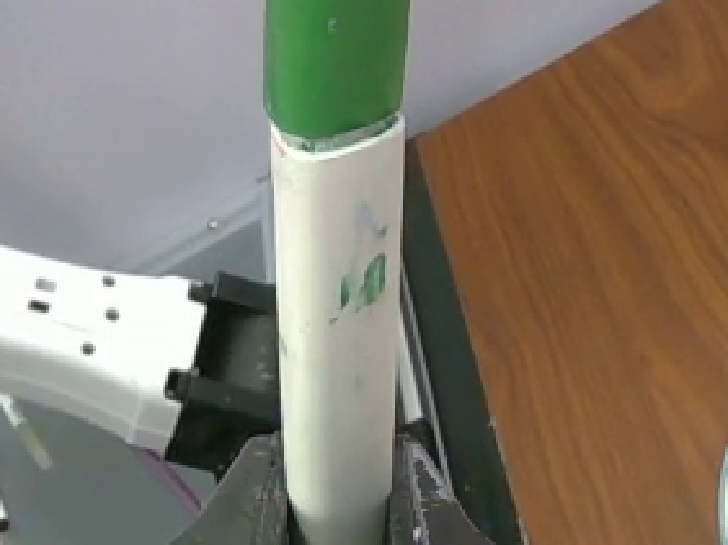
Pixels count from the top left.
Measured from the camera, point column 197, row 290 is 17 in away.
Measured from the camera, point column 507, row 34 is 27 in away.
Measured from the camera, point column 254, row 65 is 27 in away.
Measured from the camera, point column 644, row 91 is 24 in away.
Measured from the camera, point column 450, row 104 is 28 in away.
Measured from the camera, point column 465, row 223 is 24 in away.
